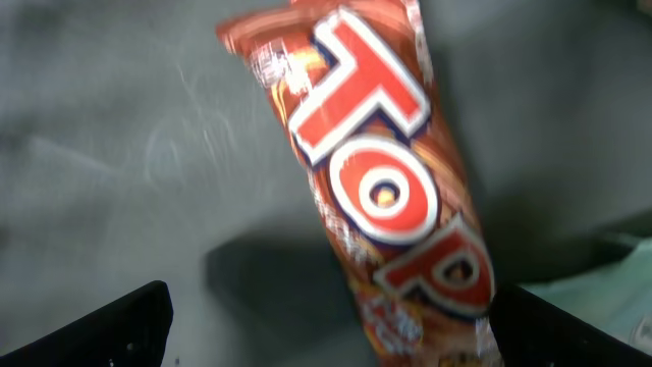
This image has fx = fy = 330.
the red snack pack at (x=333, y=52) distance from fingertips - 6.7 cm
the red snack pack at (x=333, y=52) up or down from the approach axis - up
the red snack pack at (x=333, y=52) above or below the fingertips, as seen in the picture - above
